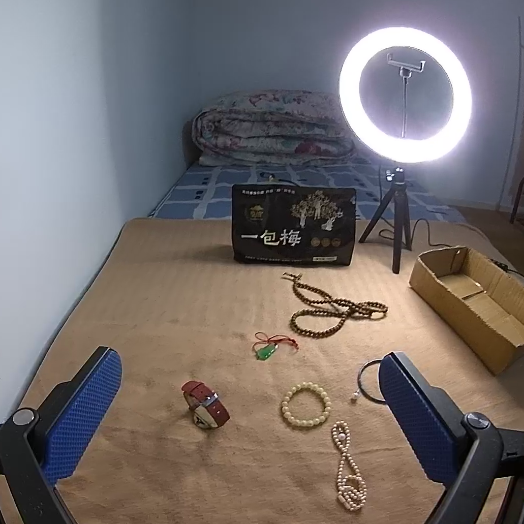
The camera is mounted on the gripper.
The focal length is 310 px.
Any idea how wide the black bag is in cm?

14.7 cm.

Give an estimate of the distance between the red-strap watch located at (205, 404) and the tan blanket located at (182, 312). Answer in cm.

21.2 cm.

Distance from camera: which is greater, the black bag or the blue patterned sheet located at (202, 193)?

The blue patterned sheet.

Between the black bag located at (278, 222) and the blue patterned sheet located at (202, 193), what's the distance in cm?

50.3 cm.

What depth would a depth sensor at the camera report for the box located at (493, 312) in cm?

43.9 cm.

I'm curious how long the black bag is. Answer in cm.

23.3 cm.

